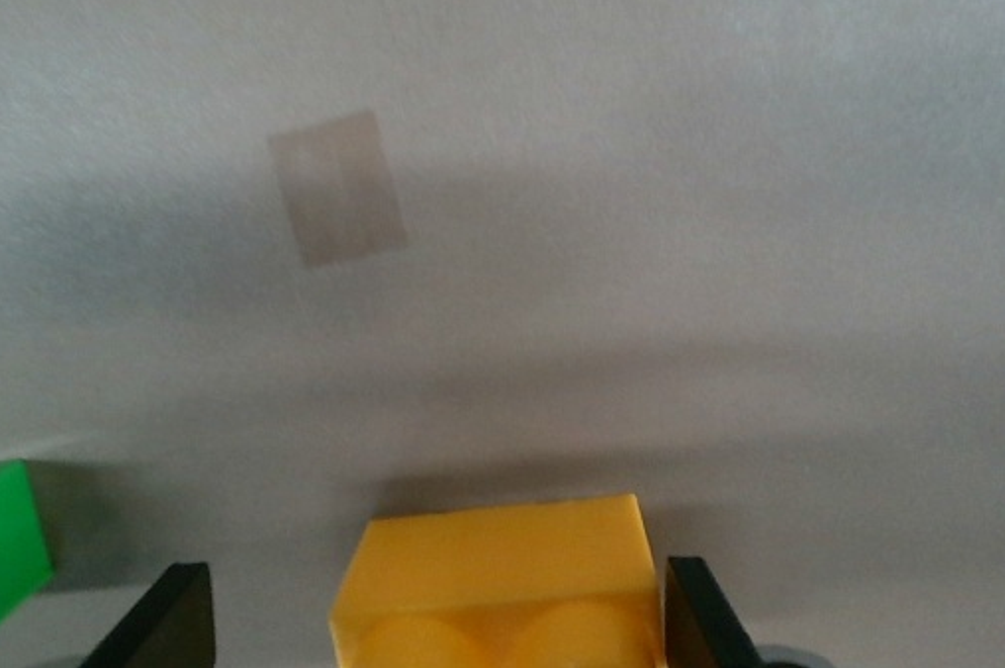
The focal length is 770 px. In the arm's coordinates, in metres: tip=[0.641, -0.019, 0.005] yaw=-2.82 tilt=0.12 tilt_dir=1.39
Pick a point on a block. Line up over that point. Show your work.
Block: at (503, 591)
Going straight down, the gripper lands at: (442, 574)
Gap right in the picture ≈ 0.014 m
Gap up in the picture ≈ 0.007 m (measured parallel to the ground, though from here the point appears below the landing spot)
Picture right, in the arm's axes = (cos(yaw), sin(yaw)) = (cos(-2.82), sin(-2.82)) = (-0.949, -0.316)
Picture up, in the arm's axes = (-sin(yaw), cos(yaw)) = (0.316, -0.949)
Move = gap right × picture right + gap up × picture up = 0.014 × (-0.949, -0.316) + 0.007 × (0.316, -0.949) = (-0.011, -0.011) m
Target = tip + move = (0.641, -0.019) + (-0.011, -0.011) = (0.630, -0.030) m
Length of the move = √((-0.011)² + (-0.011)²) = 0.016 m
Lined up before the move (within 0.02 m)? 0.016 < 0.02, so yes
